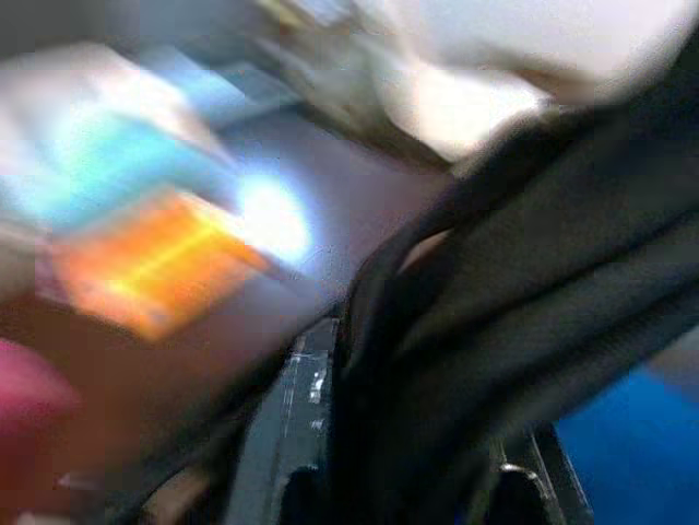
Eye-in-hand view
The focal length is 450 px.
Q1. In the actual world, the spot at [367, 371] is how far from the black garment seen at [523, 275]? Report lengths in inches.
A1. 1.3

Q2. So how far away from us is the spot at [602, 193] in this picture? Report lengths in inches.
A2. 2.5

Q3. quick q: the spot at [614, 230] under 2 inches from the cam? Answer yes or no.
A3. No.

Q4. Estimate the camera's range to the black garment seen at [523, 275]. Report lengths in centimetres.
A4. 6.5

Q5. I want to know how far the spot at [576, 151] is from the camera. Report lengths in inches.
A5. 2.6

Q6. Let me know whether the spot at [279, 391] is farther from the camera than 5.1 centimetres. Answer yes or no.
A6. Yes.

